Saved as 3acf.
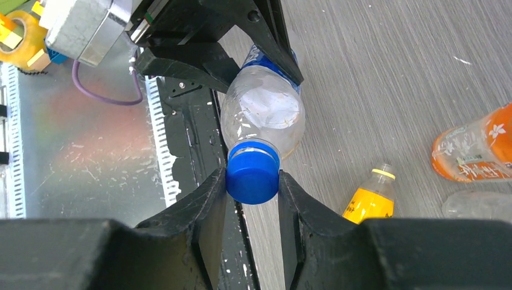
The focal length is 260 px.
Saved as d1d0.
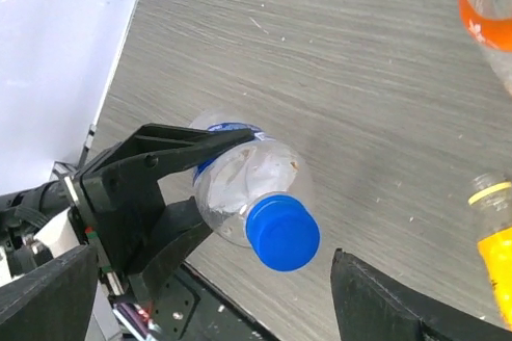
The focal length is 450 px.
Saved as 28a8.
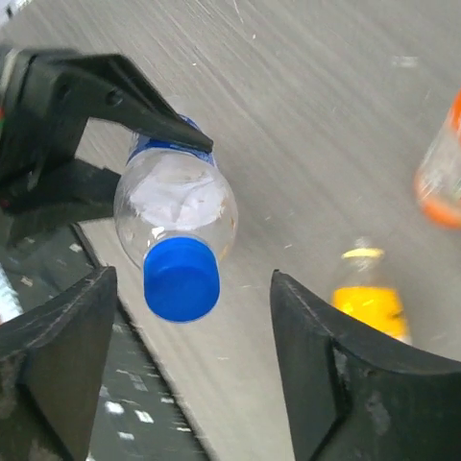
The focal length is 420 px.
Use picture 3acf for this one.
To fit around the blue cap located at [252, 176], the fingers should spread 2.7 cm.
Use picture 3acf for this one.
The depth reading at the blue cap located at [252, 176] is 13.2 cm.
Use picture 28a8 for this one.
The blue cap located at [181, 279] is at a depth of 15.7 cm.
